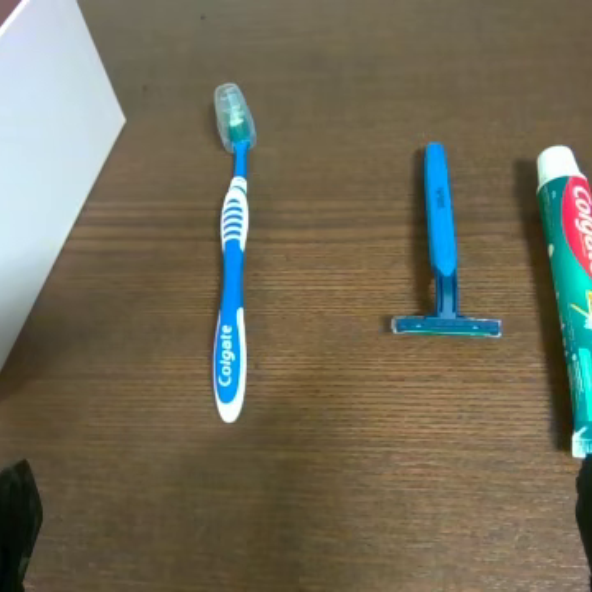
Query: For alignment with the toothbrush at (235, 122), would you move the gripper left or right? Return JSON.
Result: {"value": "left"}
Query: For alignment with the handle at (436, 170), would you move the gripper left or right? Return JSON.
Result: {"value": "right"}
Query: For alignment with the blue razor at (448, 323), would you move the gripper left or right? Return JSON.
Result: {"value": "right"}
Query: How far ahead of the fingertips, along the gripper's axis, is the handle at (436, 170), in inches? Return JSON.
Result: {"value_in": 7.4}
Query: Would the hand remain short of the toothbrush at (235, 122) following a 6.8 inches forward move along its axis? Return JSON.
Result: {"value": true}
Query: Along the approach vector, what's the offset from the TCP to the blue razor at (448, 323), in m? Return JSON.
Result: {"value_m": 0.121}
